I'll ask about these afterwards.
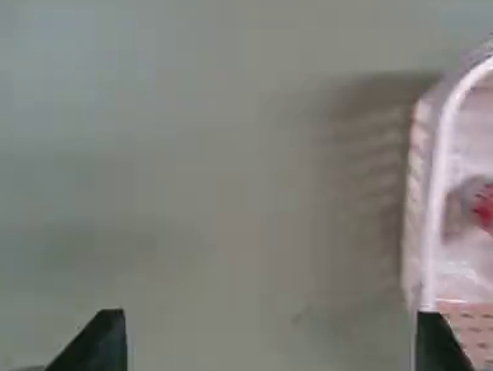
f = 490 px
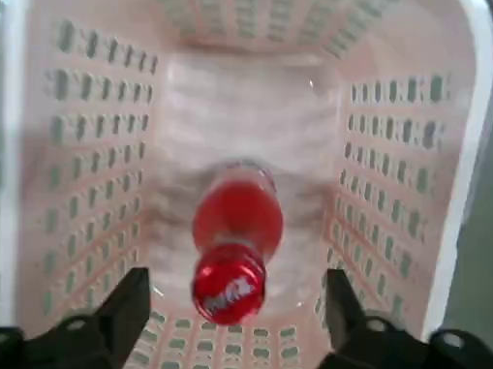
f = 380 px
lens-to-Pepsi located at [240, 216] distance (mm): 186
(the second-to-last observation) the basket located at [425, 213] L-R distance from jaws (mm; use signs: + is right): +92
